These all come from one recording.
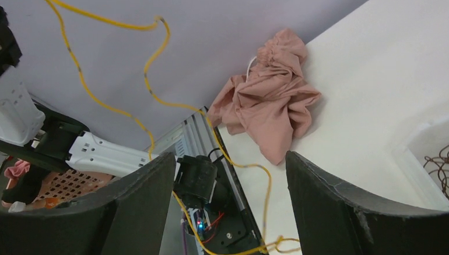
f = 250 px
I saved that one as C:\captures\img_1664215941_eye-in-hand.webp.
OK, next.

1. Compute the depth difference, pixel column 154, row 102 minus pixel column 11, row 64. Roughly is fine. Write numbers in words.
Forty-three centimetres
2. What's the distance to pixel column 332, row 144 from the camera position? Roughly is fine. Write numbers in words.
Forty-nine centimetres
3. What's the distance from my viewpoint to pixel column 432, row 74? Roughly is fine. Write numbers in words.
Forty-six centimetres
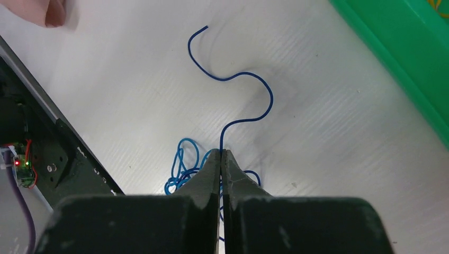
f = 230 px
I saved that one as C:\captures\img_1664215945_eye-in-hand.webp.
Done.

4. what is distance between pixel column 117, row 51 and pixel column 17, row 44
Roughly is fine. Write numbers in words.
Eighteen centimetres
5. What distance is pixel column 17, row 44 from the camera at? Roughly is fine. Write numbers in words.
Thirty centimetres
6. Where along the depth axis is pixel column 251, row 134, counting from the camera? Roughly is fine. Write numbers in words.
Eighteen centimetres
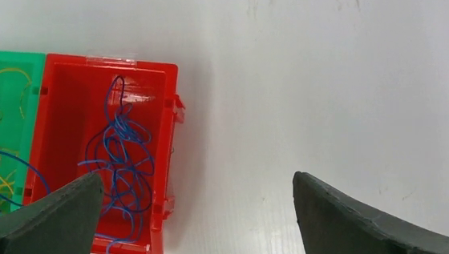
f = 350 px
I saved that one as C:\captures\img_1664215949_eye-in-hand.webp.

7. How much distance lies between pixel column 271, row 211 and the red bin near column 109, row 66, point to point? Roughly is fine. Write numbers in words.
Twenty-one centimetres
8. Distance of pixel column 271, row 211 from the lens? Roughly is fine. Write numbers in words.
Thirty-five centimetres
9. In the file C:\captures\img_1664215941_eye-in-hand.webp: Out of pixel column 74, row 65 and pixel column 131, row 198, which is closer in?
Pixel column 131, row 198
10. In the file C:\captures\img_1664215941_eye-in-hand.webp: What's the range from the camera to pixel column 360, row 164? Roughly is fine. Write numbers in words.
Forty-four centimetres
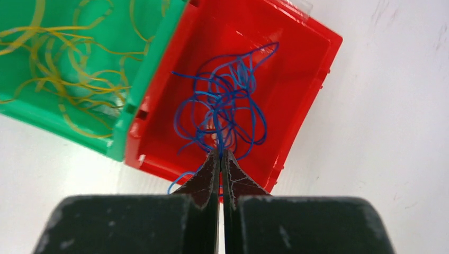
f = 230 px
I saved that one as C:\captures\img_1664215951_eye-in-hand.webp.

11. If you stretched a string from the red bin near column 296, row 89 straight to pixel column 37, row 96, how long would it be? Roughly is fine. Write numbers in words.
Twenty-two centimetres
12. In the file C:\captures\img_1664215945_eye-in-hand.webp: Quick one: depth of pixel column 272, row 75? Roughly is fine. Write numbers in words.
Sixteen centimetres
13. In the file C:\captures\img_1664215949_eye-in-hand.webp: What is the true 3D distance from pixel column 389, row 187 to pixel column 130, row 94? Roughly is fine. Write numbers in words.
Twenty-eight centimetres
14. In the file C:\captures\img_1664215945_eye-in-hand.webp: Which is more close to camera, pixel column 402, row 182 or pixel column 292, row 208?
Pixel column 292, row 208
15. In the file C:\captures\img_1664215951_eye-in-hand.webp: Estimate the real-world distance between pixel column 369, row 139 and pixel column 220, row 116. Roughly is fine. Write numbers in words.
Nineteen centimetres
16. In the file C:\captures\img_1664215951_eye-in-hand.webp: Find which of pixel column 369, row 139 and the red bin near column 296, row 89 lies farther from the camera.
Pixel column 369, row 139
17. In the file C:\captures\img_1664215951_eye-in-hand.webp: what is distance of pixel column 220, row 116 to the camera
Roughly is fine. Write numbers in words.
Twenty-four centimetres
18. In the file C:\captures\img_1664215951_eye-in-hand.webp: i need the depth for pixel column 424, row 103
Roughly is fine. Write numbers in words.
Twenty-nine centimetres
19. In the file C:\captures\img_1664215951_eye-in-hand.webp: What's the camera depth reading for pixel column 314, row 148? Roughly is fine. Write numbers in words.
Twenty-seven centimetres
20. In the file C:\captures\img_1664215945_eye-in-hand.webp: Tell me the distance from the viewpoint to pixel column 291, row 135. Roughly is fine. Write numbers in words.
Sixteen centimetres
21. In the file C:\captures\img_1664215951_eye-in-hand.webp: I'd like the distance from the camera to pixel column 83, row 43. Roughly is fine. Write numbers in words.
Twenty-two centimetres
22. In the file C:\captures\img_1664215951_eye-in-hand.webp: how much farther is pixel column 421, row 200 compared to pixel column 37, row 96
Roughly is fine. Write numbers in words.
Eleven centimetres
